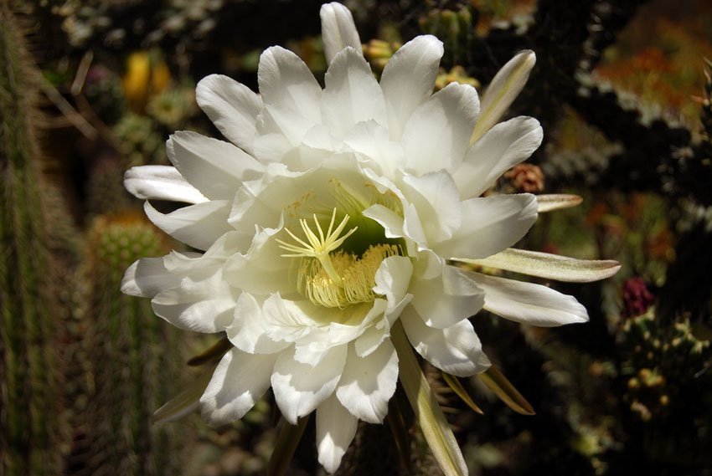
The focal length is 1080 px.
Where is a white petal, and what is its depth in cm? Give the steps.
Pixel: (550, 264)
Edges: (466, 259), (617, 271)
Apparent size = sqrt((617 - 466)^2 + (271 - 259)^2) = 151 px
Actual size: about 5.8 cm
Depth = focal length * actual size / apparent size = 1080 * 5.8 / 151 = 41.5 cm
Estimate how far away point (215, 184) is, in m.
0.430
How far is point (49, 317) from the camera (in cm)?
60.5
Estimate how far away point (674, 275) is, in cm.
56.8
